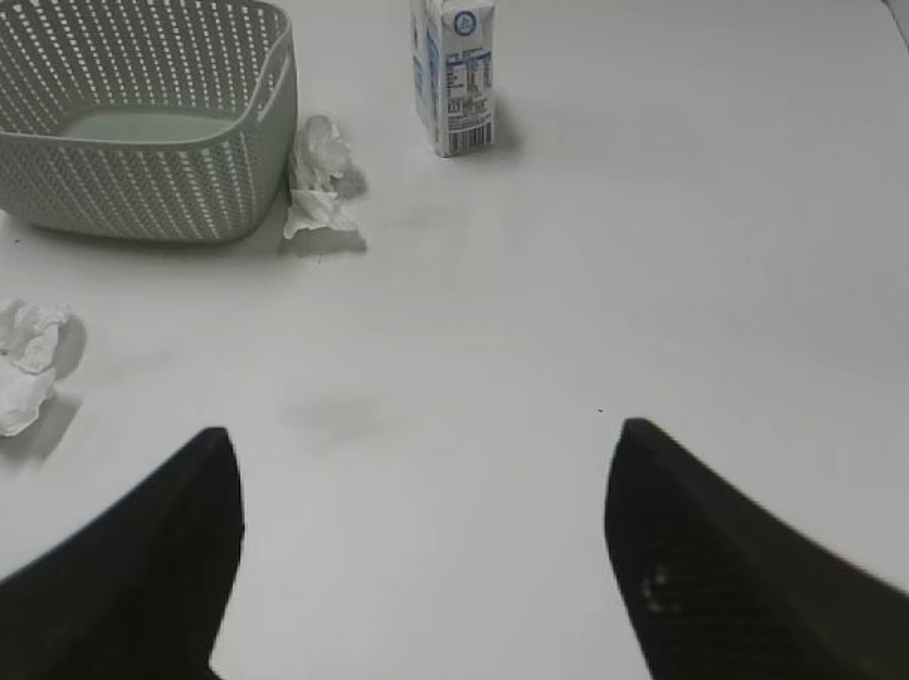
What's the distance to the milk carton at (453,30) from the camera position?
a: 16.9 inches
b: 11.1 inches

a

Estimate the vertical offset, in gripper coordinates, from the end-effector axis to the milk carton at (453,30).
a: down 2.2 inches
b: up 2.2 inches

b

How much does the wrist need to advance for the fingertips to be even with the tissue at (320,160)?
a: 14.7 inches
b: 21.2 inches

a

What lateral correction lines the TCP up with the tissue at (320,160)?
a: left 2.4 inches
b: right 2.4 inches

a

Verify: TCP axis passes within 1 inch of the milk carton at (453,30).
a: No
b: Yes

a

